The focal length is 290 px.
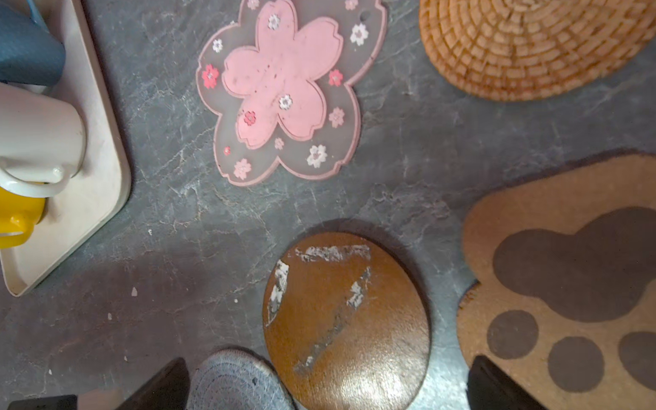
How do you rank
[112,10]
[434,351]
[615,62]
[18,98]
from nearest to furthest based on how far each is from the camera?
1. [615,62]
2. [434,351]
3. [18,98]
4. [112,10]

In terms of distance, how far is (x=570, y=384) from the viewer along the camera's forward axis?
5.08 inches

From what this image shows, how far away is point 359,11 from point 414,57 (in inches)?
1.82

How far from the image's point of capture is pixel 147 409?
72mm

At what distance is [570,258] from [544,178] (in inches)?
1.42

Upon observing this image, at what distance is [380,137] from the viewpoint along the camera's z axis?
6.94 inches

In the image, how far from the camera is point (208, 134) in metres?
0.235

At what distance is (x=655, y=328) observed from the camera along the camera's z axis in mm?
119

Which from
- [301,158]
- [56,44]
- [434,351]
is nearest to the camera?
[434,351]

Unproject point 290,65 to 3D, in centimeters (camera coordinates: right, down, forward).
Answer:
(-2.6, -9.1, 20.1)

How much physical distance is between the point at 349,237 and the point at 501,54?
0.391 feet

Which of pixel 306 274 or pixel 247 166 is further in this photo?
pixel 247 166

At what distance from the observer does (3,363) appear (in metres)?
0.381

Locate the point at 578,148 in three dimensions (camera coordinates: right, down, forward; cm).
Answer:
(11.8, -2.5, 13.7)

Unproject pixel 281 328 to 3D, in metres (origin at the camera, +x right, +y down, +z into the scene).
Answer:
(-0.031, 0.078, 0.189)

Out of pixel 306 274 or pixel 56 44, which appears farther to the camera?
pixel 56 44

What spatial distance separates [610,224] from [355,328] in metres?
0.130

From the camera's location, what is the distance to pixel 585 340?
128 millimetres

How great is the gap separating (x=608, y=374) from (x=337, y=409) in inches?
5.34

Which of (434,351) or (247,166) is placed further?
(247,166)

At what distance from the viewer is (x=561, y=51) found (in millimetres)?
137

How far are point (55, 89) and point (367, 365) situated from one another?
44.2 cm

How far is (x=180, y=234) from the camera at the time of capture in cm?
24.5
